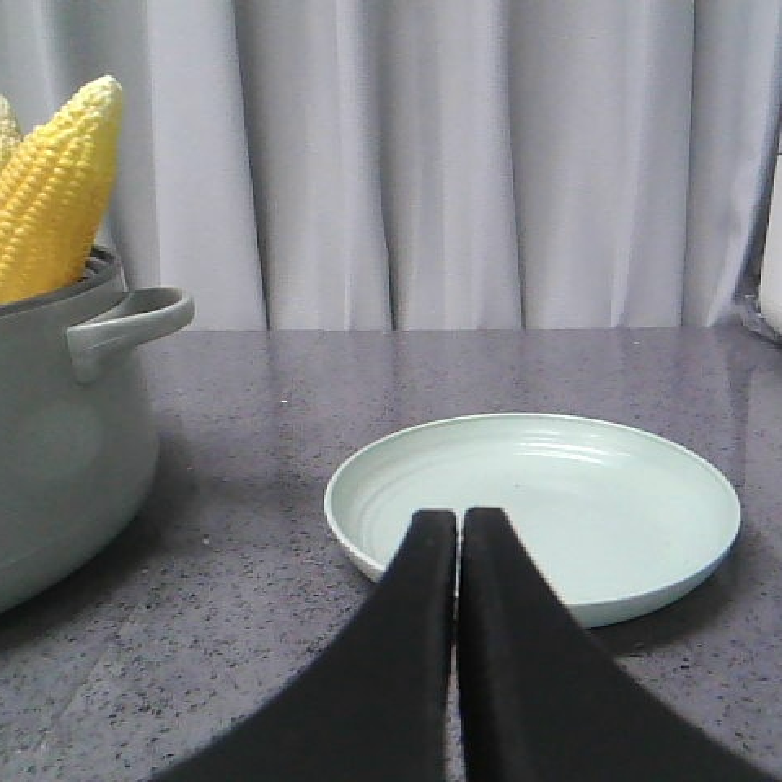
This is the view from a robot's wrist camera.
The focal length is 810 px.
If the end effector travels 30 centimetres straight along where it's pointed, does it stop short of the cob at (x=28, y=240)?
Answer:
No.
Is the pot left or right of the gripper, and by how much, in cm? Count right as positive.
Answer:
-16.4
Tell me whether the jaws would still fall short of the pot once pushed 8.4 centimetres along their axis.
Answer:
Yes.
